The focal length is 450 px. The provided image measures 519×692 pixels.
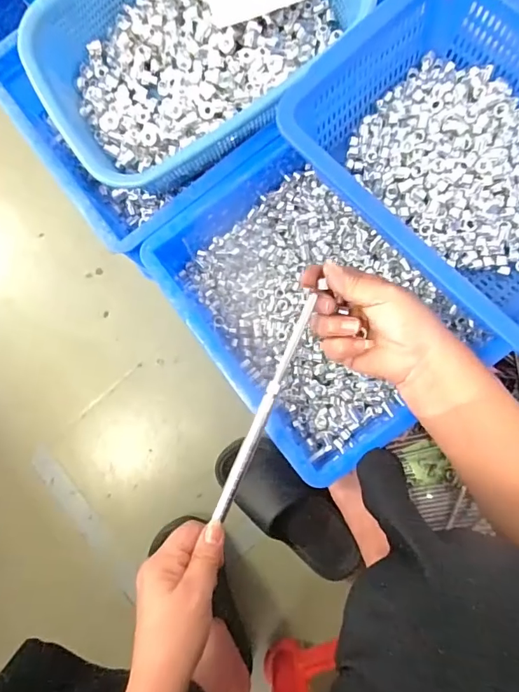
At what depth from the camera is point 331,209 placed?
0.494m

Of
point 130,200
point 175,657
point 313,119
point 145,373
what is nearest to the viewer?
point 175,657

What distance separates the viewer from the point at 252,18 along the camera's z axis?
1.603ft

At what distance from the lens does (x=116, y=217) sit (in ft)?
1.795

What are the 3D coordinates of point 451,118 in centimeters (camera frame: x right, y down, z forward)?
(17.9, -21.3, 42.0)

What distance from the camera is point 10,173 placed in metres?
0.896

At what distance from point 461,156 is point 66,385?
28.50 inches

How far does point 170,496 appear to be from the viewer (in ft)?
2.480

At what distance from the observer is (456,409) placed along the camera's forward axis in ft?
1.170

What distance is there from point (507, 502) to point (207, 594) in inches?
9.18

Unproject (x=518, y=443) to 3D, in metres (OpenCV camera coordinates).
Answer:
(0.192, 0.073, 0.334)

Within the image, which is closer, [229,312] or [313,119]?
[313,119]

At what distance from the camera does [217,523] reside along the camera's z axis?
1.222 feet

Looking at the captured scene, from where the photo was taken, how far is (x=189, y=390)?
2.553 ft

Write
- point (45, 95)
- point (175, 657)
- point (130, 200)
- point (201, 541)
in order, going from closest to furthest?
point (175, 657) < point (201, 541) < point (45, 95) < point (130, 200)

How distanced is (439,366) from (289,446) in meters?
0.158

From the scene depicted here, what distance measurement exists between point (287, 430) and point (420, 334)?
0.614ft

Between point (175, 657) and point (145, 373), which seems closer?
point (175, 657)

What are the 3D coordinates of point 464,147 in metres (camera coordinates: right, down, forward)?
(0.189, -0.183, 0.415)

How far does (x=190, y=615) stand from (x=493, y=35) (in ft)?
1.823

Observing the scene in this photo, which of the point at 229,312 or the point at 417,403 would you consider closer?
the point at 417,403

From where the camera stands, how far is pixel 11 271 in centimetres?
84.4

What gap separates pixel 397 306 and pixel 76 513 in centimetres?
65.6
